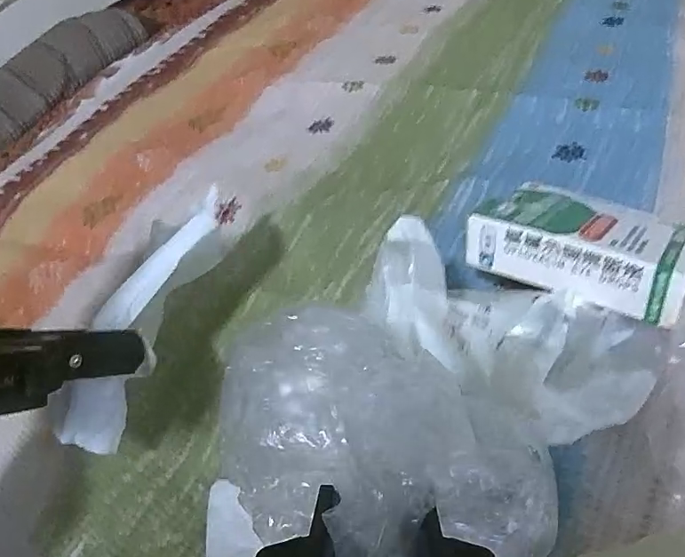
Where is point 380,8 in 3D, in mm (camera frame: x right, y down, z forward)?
(40, -317, 582)

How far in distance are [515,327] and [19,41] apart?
3.526ft

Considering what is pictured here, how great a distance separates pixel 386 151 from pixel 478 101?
88 mm

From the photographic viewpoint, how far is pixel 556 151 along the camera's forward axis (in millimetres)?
328

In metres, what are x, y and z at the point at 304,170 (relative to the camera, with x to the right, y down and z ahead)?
(-0.027, -0.076, 0.374)

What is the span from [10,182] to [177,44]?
30.9 cm

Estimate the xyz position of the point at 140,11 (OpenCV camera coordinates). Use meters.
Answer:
(-0.361, -0.494, 0.856)

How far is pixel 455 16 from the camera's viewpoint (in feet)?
1.707

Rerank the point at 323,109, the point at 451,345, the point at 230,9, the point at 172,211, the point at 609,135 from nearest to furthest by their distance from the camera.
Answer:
1. the point at 451,345
2. the point at 609,135
3. the point at 172,211
4. the point at 323,109
5. the point at 230,9

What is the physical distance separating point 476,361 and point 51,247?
0.359m

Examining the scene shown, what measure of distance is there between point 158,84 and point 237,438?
575 mm

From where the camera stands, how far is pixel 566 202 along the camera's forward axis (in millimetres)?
249

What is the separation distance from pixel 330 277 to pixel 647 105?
0.873 ft

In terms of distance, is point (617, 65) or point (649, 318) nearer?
point (649, 318)

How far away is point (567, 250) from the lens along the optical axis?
20.9 centimetres

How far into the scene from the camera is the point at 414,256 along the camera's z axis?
0.678 feet

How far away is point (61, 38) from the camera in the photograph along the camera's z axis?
74.4 cm

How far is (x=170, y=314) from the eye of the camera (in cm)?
30.2

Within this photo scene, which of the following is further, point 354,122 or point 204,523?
point 354,122

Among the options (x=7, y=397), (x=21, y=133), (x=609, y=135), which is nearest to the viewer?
(x=7, y=397)

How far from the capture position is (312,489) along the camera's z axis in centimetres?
12.4

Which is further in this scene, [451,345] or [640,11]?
[640,11]

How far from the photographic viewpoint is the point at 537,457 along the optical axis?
0.136m
